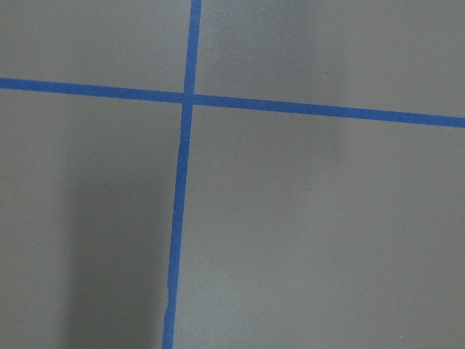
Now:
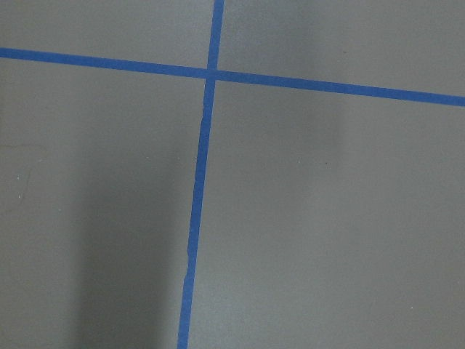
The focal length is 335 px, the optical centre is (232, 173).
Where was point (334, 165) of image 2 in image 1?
[318, 191]
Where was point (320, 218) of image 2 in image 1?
[304, 246]
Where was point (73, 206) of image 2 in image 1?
[47, 240]
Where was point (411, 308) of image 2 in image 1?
[400, 337]
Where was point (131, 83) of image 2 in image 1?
[104, 110]
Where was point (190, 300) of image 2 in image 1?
[171, 334]
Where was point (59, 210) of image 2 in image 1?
[33, 244]
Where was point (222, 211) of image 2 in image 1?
[203, 241]
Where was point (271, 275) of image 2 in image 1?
[254, 306]
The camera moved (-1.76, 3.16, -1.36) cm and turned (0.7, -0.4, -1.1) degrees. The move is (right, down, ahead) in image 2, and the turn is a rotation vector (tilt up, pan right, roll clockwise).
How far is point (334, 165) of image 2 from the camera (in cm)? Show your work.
Same point in image 1: (318, 191)
Lens distortion: small
With the camera's turn undone = (318, 191) rotated by (-0.7, 0.4, 1.1) degrees = (320, 197)
Shift in y = 197 - 165 = 32 px
Pixels from centre = 197 - 173 = 24 px
Depth = (focal length * move down - pixels from centre * move ahead) / shift = (335 * 3.16 - 24 * (-1.36)) / 32 = (1058.6 - (-32.64)) / 32 = 1091.24 / 32 = 34.1 cm
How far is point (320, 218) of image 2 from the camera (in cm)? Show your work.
Same point in image 1: (304, 246)
Lens distortion: small
With the camera's turn undone = (304, 246) rotated by (-0.7, 0.4, 1.1) degrees = (305, 252)
Shift in y = 252 - 218 = 34 px
Pixels from centre = 252 - 173 = 79 px
Depth = (focal length * move down - pixels from centre * move ahead) / shift = (335 * 3.16 - 79 * (-1.36)) / 34 = (1058.6 - (-107.44)) / 34 = 1166.04 / 34 = 34.3 cm
